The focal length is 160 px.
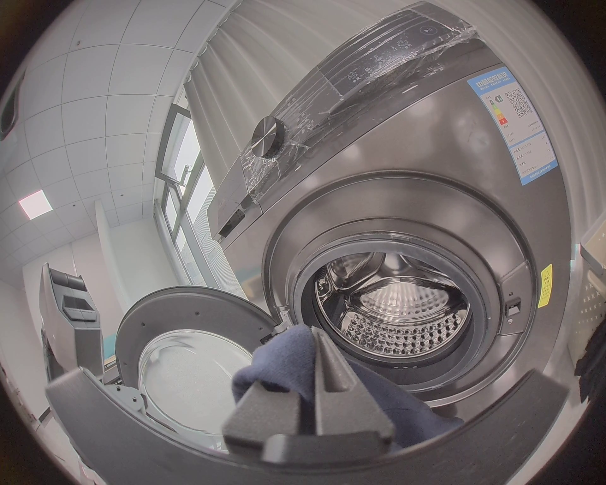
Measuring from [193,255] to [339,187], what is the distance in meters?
3.08

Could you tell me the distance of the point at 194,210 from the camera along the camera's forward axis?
7.479 ft

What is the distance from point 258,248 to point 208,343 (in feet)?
0.73

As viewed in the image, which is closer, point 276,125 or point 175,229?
point 276,125

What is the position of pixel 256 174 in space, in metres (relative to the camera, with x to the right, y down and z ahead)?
(-0.074, -0.107, 0.241)

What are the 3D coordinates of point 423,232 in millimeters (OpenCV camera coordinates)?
(132, -11, 155)

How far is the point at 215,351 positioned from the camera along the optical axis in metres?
0.26

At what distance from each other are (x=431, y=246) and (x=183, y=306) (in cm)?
41.7

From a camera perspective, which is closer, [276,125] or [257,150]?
[276,125]

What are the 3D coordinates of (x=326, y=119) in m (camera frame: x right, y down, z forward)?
(0.026, -0.139, 0.156)

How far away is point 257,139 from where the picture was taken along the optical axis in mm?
211

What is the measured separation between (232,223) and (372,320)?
540 millimetres

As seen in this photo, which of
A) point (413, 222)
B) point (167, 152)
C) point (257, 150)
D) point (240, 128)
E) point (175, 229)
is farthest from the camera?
point (175, 229)

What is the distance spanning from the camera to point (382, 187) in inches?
6.44

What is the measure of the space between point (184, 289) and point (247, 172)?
0.874ft

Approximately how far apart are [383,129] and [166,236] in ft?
13.79

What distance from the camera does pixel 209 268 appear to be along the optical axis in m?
2.55

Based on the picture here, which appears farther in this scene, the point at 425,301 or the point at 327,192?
the point at 425,301

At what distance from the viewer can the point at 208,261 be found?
2.51 m

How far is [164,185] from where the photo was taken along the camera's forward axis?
259.3 cm

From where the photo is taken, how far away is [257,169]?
0.787 ft

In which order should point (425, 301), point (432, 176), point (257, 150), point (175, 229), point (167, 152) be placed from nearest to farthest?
point (432, 176) < point (257, 150) < point (425, 301) < point (167, 152) < point (175, 229)

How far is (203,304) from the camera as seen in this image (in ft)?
0.93
